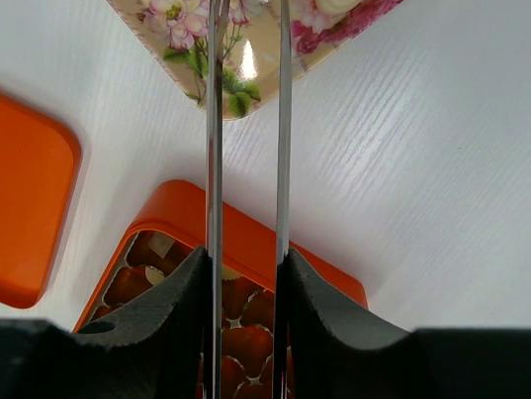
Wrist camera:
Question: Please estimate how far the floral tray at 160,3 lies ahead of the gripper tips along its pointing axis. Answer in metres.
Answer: ~0.140 metres

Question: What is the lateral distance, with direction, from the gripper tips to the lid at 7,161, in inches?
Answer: 6.9 inches to the left

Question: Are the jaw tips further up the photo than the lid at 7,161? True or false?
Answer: false

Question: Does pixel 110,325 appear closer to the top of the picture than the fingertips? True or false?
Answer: false

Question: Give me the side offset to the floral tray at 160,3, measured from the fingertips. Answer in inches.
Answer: 1.9 inches to the left

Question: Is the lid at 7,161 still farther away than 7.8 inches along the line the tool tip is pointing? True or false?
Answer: false

